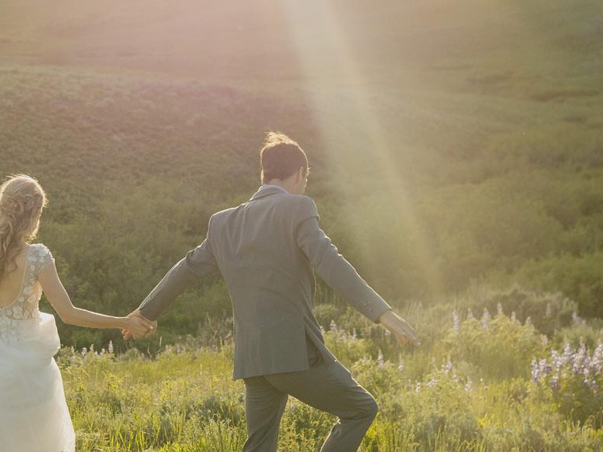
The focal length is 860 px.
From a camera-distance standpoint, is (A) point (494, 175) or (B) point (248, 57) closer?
(A) point (494, 175)

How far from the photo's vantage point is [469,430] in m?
7.73

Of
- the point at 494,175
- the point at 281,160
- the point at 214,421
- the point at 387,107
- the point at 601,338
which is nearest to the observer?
the point at 281,160

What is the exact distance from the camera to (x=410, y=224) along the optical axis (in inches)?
929

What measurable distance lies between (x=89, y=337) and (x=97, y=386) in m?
7.85

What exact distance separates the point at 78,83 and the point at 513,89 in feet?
103

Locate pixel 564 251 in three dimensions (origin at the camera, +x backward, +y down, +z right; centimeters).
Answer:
(-2248, 58, 621)

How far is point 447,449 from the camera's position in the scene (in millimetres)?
7455

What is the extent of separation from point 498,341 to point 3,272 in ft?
23.2

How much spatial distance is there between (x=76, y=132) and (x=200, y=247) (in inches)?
987

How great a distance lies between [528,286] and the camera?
19536 mm

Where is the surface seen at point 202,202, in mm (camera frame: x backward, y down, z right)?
(-25288, -704, -2952)

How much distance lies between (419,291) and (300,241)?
1500 cm

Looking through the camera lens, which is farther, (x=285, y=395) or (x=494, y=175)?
(x=494, y=175)

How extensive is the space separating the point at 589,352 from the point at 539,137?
2555 centimetres

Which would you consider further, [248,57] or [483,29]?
[483,29]

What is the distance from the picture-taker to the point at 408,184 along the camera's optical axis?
2987 cm

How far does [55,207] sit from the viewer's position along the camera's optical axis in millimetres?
23683

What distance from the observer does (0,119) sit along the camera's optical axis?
29.3 meters

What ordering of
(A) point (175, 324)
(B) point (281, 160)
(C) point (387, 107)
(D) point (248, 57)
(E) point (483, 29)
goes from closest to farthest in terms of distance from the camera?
(B) point (281, 160), (A) point (175, 324), (C) point (387, 107), (D) point (248, 57), (E) point (483, 29)

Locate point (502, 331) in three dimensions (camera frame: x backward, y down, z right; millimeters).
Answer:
(-11679, 1319, 2469)

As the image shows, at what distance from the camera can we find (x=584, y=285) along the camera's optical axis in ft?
64.3

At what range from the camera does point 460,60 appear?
69862 mm
